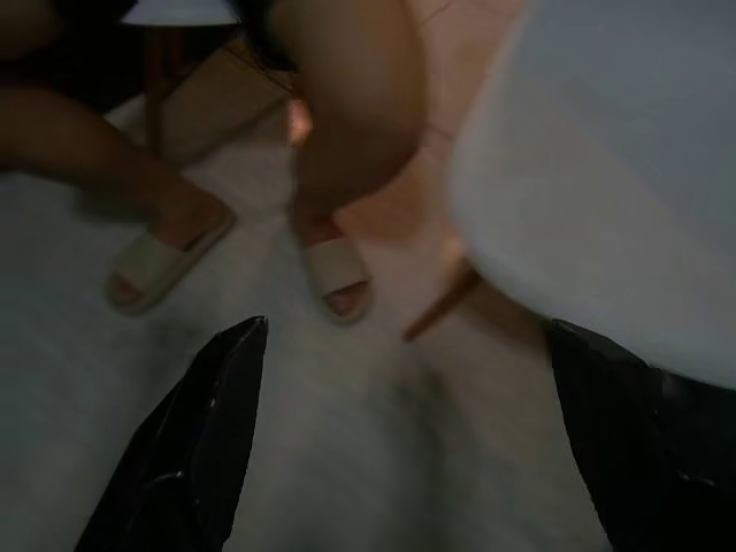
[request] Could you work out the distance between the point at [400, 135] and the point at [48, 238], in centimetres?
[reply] roughly 76.1 cm
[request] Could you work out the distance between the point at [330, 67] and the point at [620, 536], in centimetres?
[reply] roughly 39.5 cm
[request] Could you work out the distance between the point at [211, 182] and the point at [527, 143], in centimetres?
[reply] roughly 64.3 cm
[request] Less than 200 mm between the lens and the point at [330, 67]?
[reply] Nope.
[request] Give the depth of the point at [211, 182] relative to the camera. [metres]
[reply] Its depth is about 0.907 m.
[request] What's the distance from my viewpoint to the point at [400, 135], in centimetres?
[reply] 41.8 cm from the camera.
